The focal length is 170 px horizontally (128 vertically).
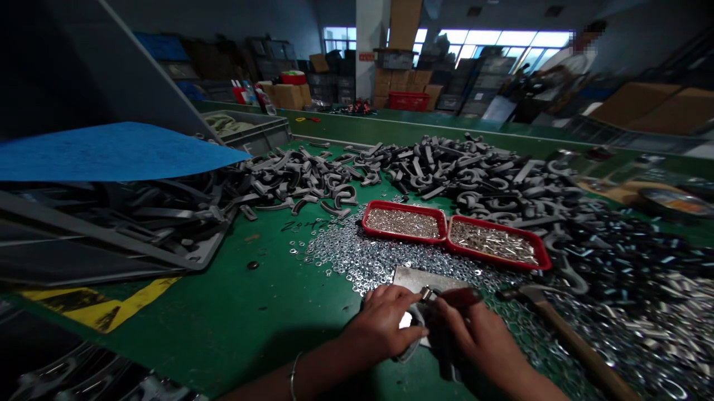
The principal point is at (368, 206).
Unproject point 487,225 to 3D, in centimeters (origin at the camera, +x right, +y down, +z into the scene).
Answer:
(30.0, 6.3, 43.7)

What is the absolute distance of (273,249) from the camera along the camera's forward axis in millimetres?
412

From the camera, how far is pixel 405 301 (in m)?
0.27

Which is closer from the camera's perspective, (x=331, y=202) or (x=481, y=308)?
(x=481, y=308)

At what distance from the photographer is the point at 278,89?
129.8 cm

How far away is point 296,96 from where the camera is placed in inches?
54.58

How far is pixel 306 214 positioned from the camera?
0.51 meters

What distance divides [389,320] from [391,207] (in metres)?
0.31

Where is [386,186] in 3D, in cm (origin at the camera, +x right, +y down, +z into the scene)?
(6.8, -10.5, 64.8)

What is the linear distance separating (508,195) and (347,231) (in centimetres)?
46.8

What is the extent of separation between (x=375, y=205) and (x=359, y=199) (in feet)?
0.42

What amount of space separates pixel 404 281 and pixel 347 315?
0.430 feet

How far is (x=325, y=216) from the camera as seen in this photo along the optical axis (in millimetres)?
500

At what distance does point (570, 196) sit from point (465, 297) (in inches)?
21.65

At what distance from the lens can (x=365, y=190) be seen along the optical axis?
24.76 inches

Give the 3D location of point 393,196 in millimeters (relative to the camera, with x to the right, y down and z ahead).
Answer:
(88, -46, 591)

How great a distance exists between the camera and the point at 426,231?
432 mm

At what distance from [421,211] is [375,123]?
1.79 meters

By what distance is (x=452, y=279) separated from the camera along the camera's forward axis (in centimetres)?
36.6
